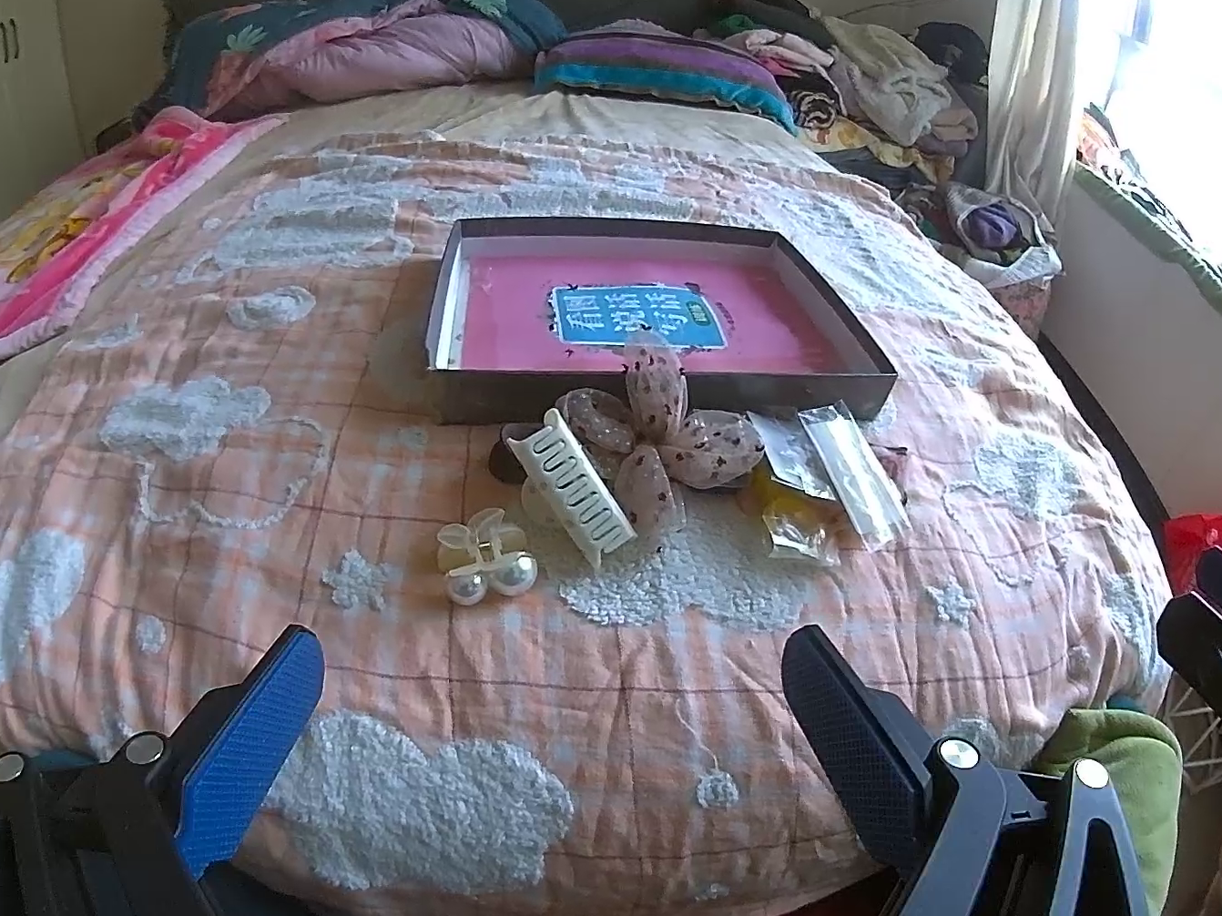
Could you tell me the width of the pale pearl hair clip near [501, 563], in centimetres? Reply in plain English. For the pale pearl hair clip near [501, 563], the width is 4.3 cm.
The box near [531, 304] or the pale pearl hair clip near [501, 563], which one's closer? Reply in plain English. Checking the pale pearl hair clip near [501, 563] against the box near [531, 304], the one with less depth is the pale pearl hair clip.
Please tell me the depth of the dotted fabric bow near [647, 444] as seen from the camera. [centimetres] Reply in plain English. Along the camera's viewing axis, the dotted fabric bow near [647, 444] is 28.9 cm out.
